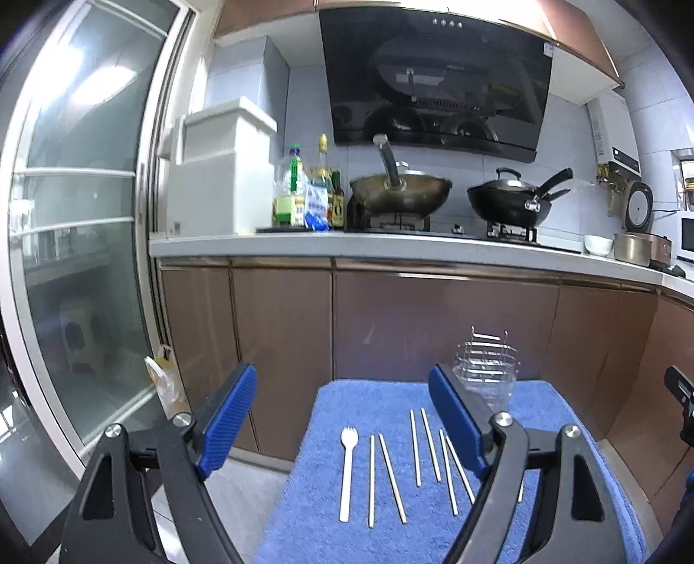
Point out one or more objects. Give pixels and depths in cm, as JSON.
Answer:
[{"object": "chopsticks", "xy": [416, 447], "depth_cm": 39.7}]

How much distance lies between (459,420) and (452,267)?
0.49 metres

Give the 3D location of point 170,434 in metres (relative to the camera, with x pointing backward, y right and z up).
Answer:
(-0.063, -0.055, -0.046)

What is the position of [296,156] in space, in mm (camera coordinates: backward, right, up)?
(-736, -146, 417)

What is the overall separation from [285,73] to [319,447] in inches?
54.92

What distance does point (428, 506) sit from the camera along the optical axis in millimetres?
273

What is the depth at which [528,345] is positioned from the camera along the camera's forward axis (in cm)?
54.0

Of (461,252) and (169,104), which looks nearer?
(461,252)

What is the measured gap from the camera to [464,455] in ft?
0.23

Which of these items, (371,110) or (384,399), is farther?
(371,110)

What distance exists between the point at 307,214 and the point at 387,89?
559 millimetres

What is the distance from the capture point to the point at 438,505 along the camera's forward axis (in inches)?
10.66

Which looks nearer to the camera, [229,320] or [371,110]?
[229,320]

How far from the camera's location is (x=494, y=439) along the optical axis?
0.07 m

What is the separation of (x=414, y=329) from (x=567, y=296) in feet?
1.38

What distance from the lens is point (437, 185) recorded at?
2.213ft

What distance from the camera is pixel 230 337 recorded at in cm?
65.3

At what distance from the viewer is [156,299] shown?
798mm
